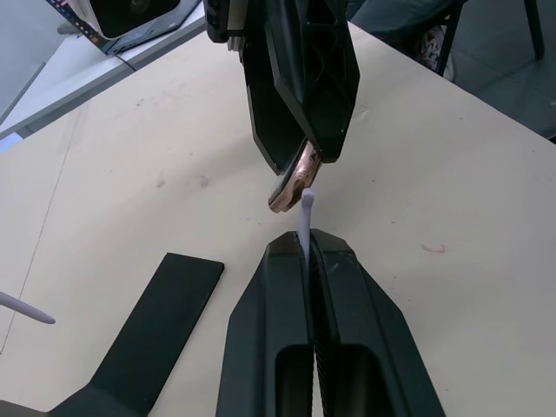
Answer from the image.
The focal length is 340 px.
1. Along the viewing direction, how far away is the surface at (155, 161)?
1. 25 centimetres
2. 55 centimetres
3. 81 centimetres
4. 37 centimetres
4. 37 centimetres
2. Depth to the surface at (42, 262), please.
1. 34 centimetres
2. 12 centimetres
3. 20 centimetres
1. 34 centimetres
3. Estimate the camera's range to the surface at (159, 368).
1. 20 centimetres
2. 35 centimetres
1. 20 centimetres
